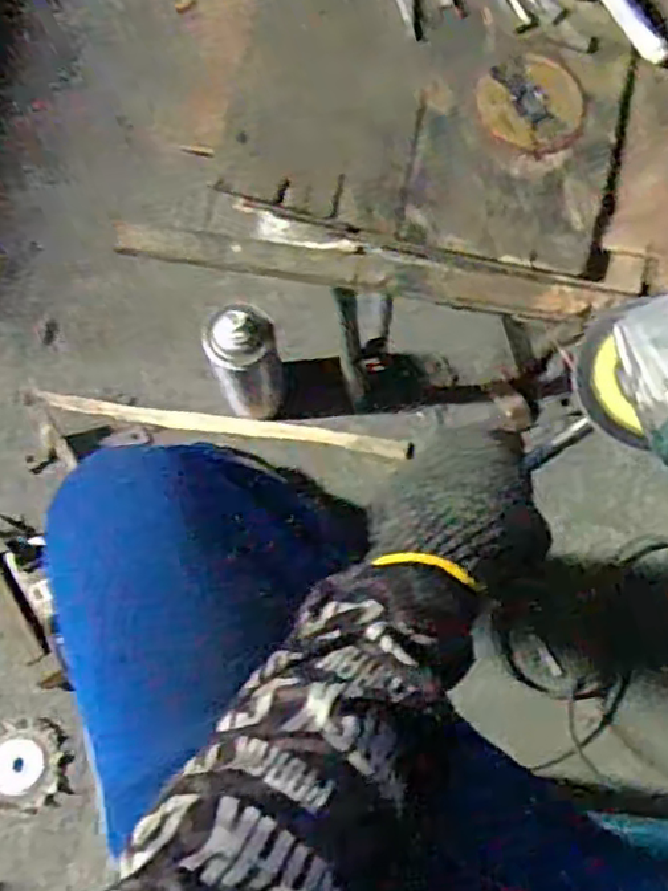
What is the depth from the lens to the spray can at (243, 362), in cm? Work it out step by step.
Edges: (231, 304), (257, 420)
Physical size parallel to the image plane ~ 11.2 cm
Size in the image = sqrt((257 - 231)**2 + (420 - 304)**2) = 119 px
Focal length ~ 880 px
Distance from the camera = focal length * physical size / size in the image = 880 * 11.2 / 119 = 82.8 cm
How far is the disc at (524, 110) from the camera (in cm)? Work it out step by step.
Edges: (475, 103), (587, 103)
Physical size parallel to the image plane ~ 7.0 cm
Size in the image = 587 - 475 = 112 px
Distance from the camera = focal length * physical size / size in the image = 880 * 7.0 / 112 = 55.0 cm
